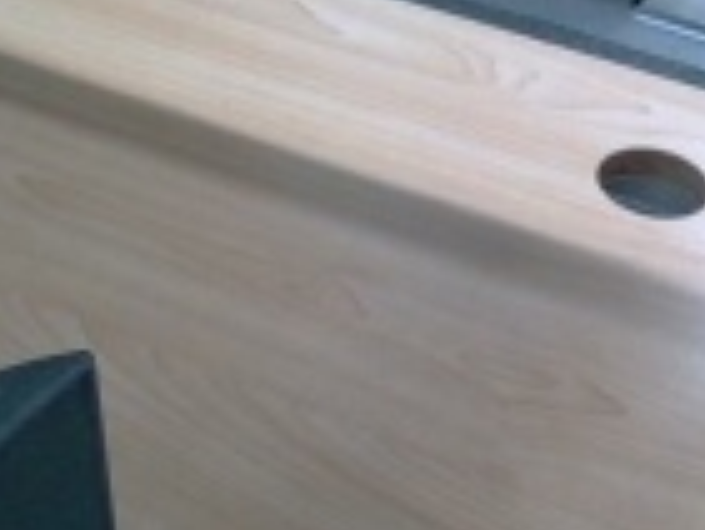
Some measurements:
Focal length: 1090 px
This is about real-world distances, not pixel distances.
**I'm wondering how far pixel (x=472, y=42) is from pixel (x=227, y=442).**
approx. 27.1 cm

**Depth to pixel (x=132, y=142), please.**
approx. 47.4 cm

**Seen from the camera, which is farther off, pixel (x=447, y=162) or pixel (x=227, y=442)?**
pixel (x=447, y=162)

